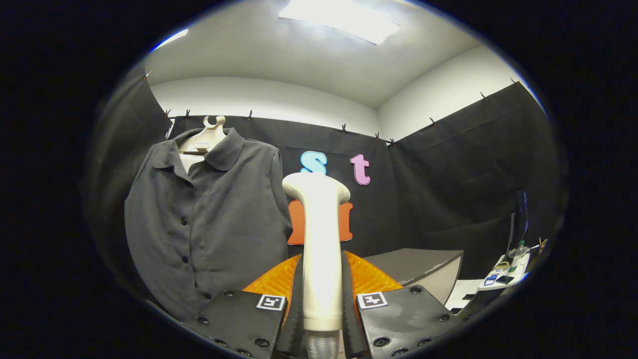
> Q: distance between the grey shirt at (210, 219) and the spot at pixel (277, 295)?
0.30 m
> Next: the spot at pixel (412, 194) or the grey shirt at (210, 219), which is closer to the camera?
the grey shirt at (210, 219)
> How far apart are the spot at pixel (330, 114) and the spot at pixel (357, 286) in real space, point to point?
2.35 m
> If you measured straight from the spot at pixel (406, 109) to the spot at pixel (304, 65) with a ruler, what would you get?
1.64 m
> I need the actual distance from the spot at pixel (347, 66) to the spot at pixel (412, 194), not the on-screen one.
2.08 m
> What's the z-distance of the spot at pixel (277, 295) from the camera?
0.07 m
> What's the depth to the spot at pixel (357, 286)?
0.08 m
